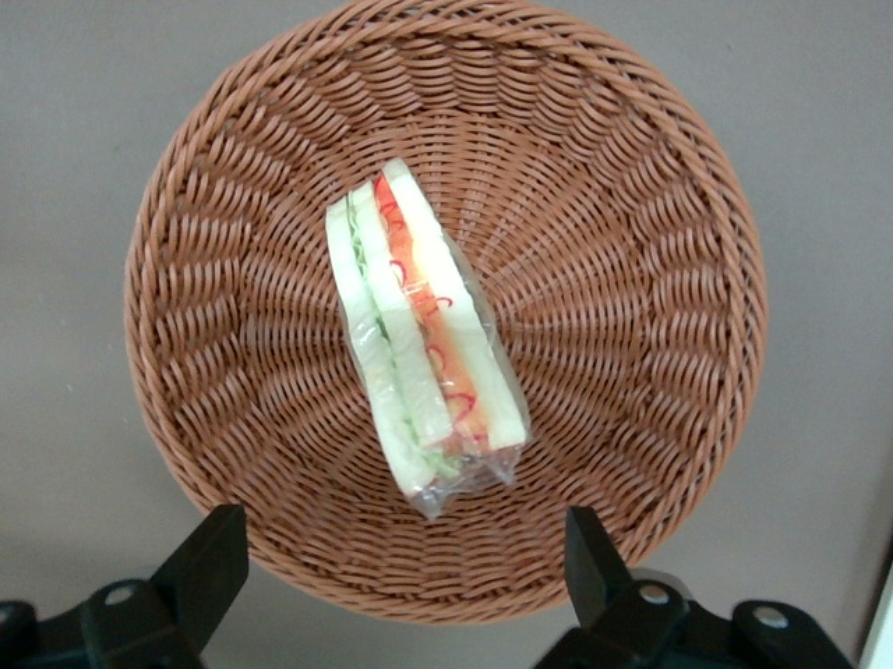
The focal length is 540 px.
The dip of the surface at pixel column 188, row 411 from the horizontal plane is 60°.
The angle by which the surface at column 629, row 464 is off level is 62°.
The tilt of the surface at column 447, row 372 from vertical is 52°.
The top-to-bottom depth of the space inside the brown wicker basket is 45 millimeters.
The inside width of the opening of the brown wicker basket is 275 millimeters.
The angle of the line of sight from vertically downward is 10°.
